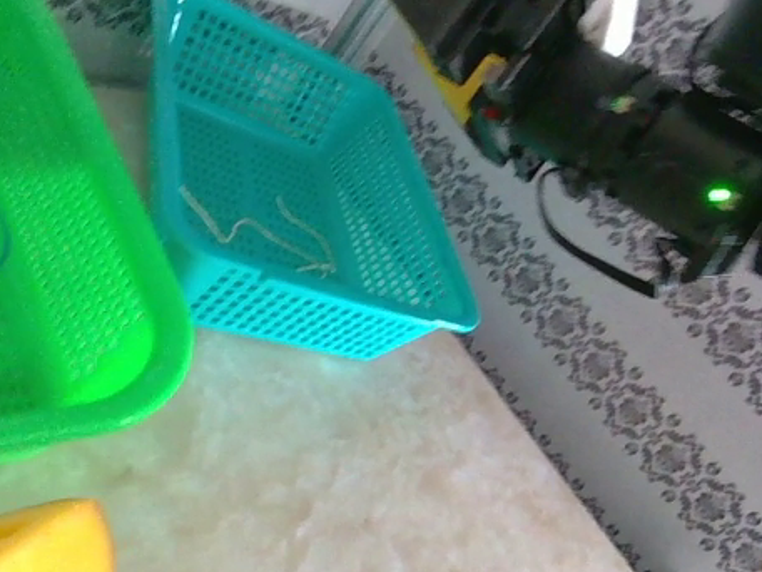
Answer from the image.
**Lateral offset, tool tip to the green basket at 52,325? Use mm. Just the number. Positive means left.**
227

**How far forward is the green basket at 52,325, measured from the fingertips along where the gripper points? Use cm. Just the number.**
26.7

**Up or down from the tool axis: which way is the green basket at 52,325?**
down

